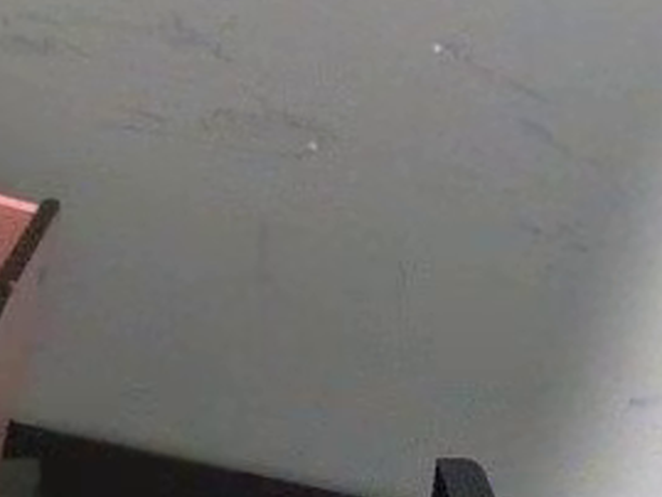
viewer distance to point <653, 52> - 41.0 centimeters.
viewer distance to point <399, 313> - 43.7 centimeters.
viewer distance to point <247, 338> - 43.0 centimeters.
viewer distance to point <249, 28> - 37.9 centimeters.
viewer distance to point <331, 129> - 40.0 centimeters.
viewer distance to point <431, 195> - 41.8 centimeters.
